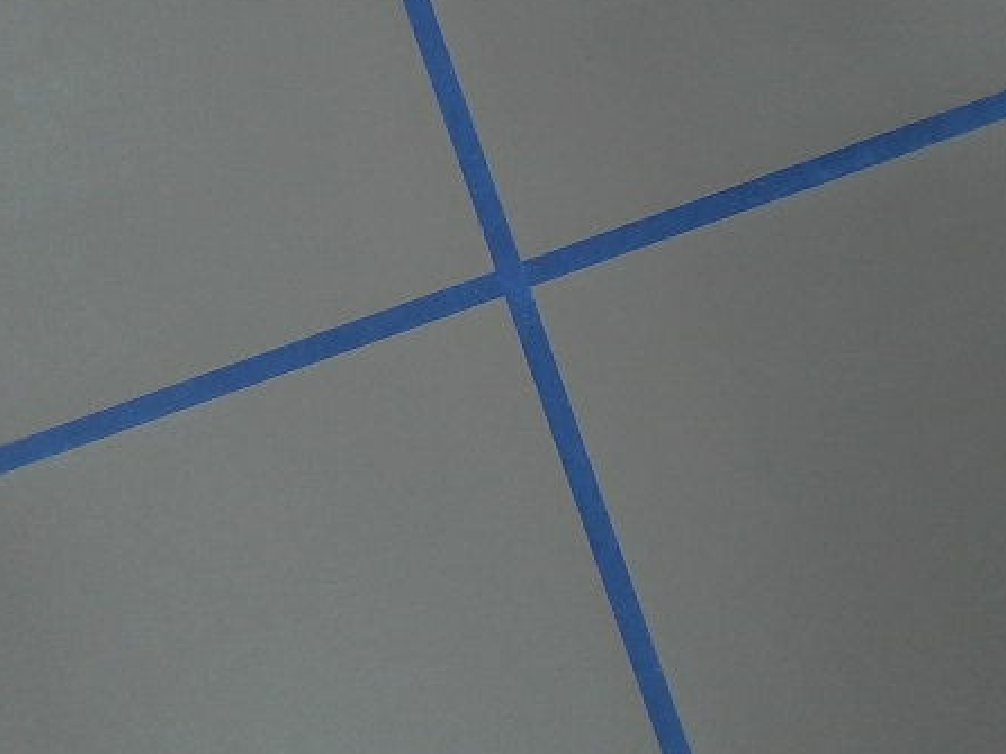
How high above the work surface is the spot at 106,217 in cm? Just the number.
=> 0
